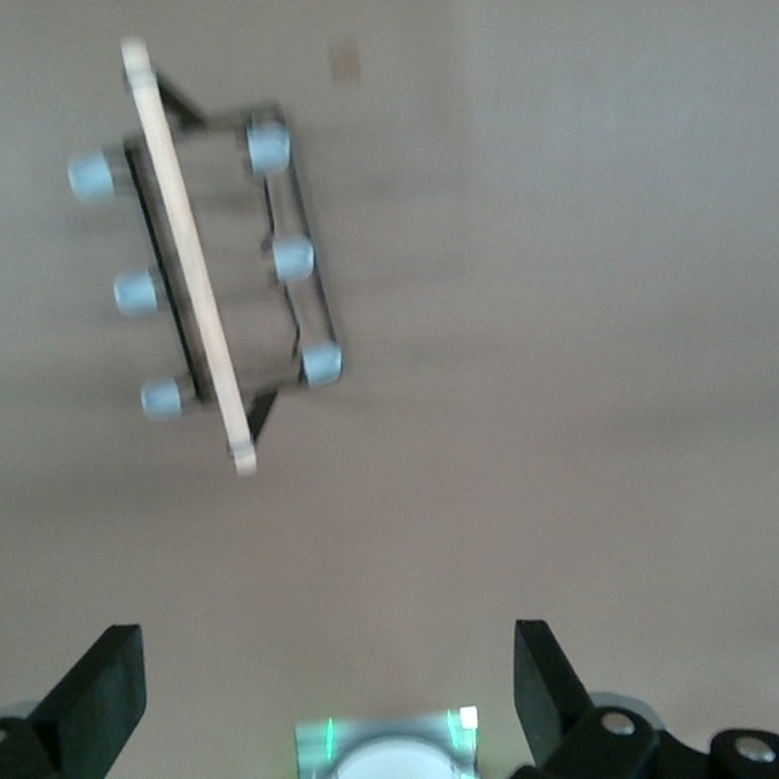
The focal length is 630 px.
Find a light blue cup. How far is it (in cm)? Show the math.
Location: (266, 138)
Opposite edges: (249, 149), (289, 149)
Size in the image = 289 - 249 = 40 px
Physical size ≈ 2.5 cm
Depth = focal length * physical size / size in the image = 630 * 2.5 / 40 = 39.4 cm
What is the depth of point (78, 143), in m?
0.51
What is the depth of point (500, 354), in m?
0.57
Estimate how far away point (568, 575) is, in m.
0.63
